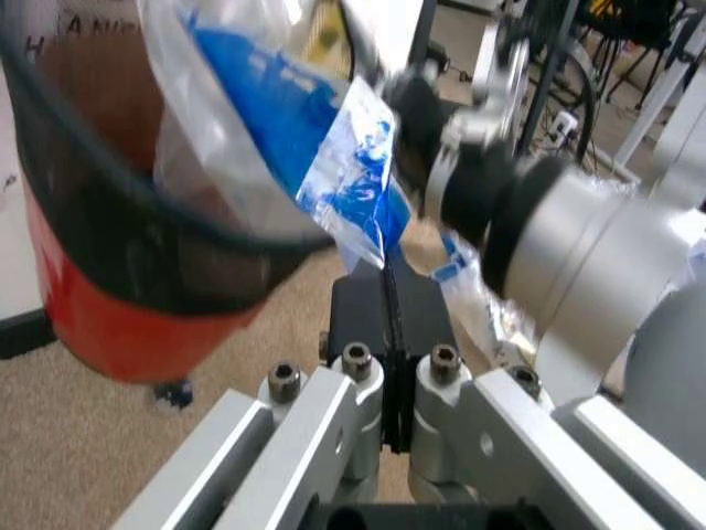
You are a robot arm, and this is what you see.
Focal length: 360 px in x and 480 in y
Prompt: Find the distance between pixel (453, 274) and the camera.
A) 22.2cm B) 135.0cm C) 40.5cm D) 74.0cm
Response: D)

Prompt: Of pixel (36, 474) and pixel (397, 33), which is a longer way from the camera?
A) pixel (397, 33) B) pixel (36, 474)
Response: A)

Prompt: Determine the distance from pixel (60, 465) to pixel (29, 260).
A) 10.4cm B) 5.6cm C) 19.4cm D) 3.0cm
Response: C)

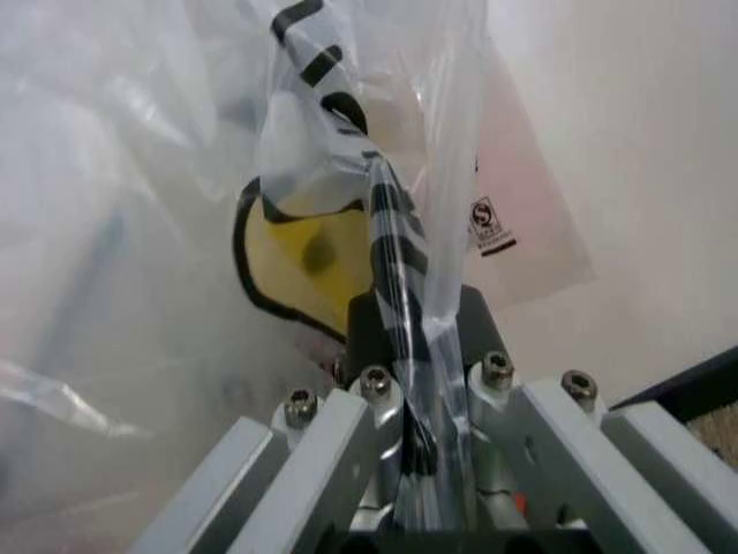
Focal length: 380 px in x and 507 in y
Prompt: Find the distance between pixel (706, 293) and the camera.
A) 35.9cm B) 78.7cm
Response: A)

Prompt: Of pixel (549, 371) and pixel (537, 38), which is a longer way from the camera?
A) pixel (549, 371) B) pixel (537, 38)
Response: A)

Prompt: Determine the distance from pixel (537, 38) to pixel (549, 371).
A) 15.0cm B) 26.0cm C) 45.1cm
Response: B)

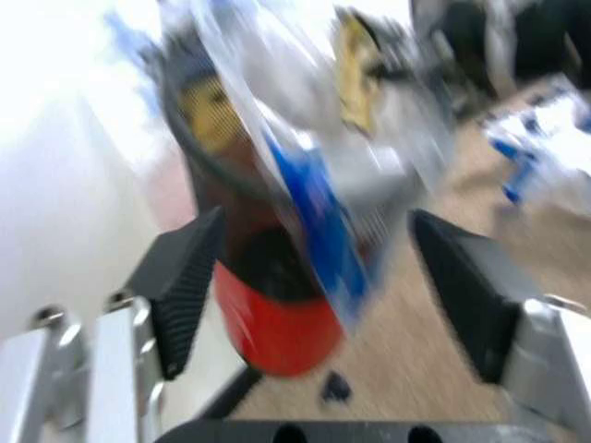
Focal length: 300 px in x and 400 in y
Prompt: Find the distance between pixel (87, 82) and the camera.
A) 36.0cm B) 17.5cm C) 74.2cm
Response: A)

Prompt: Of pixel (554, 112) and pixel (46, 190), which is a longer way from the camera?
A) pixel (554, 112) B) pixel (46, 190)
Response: A)

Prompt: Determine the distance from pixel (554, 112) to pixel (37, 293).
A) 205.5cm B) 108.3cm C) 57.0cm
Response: B)

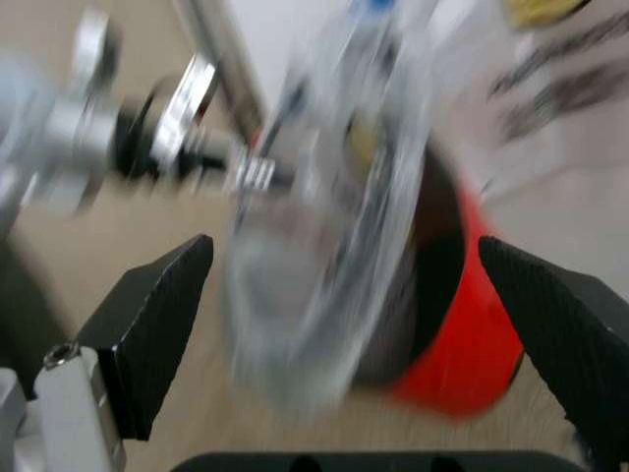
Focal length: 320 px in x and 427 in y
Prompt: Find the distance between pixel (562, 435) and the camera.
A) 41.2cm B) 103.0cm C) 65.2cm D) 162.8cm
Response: A)

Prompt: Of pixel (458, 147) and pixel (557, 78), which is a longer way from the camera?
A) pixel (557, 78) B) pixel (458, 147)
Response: B)

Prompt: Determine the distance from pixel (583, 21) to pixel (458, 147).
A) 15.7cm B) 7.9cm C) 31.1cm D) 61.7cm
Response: A)

